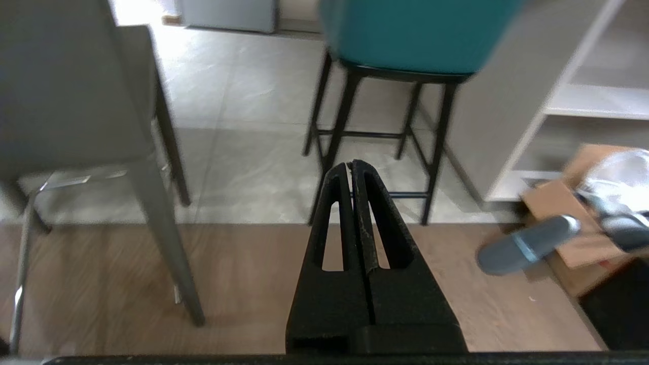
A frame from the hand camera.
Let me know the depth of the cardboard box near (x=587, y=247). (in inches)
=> 35
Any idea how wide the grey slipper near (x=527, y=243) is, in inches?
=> 4
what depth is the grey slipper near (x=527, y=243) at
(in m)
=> 0.96
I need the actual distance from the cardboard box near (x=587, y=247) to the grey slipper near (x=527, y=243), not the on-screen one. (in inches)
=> 6
